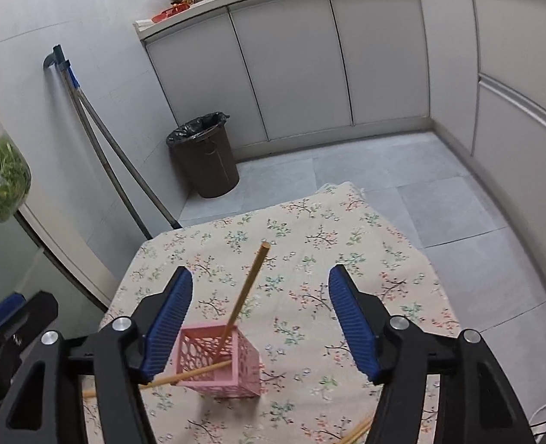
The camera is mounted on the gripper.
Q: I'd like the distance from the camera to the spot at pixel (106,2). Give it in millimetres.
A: 590 mm
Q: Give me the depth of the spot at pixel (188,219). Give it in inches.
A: 42 in
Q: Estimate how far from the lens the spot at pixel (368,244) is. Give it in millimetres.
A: 419 mm
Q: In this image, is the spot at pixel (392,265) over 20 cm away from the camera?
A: yes
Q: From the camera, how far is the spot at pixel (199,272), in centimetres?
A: 47 cm
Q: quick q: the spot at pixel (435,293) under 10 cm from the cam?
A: no
